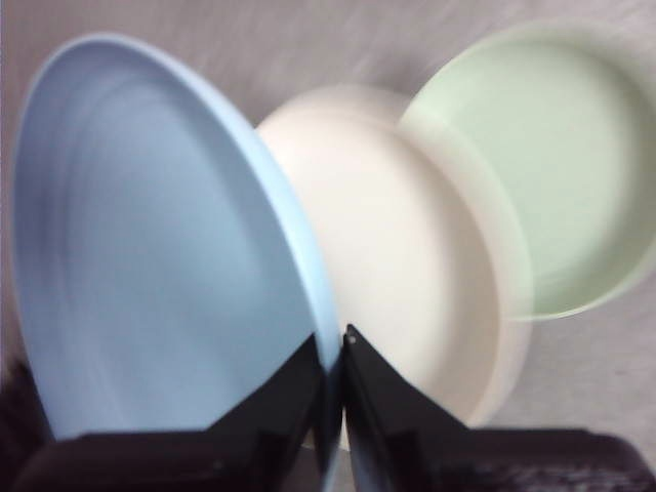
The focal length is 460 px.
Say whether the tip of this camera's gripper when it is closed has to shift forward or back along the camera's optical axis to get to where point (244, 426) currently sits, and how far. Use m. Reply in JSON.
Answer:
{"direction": "back", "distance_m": 0.053}

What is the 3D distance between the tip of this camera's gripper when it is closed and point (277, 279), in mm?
27

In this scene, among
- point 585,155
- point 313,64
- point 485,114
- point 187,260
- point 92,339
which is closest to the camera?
point 187,260

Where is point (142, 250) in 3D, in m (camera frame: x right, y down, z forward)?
(-0.072, 0.001, 0.176)

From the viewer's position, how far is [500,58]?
1.086ft

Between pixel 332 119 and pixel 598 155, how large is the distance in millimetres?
197

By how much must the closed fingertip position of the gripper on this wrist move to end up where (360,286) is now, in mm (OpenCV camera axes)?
(15, -3, 146)

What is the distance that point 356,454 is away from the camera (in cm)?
10.2

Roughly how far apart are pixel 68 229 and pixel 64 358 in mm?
59

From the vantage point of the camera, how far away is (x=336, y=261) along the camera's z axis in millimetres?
285

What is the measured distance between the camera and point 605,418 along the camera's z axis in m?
0.389

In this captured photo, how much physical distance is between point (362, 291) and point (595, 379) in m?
0.253

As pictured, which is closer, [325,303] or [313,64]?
[325,303]

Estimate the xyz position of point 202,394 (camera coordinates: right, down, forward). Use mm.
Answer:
(-48, 53, 168)

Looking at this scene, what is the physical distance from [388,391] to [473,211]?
0.463 feet

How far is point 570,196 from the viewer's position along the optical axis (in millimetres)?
332

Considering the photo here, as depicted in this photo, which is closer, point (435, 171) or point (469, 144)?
point (435, 171)

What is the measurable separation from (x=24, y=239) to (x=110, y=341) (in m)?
0.063

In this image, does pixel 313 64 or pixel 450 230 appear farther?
pixel 313 64

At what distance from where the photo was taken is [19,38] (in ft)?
1.224

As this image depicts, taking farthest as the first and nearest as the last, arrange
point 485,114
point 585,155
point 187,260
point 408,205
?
point 485,114 > point 585,155 > point 408,205 > point 187,260

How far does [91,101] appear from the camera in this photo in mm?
174

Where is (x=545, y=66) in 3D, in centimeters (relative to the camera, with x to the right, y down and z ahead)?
(14.4, -12.4, 32.1)

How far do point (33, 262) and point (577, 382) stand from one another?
0.400 meters

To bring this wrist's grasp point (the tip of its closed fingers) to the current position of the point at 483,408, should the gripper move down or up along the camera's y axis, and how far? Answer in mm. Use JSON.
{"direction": "down", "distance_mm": 51}

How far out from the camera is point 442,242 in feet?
0.778

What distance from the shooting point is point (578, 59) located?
0.311 m
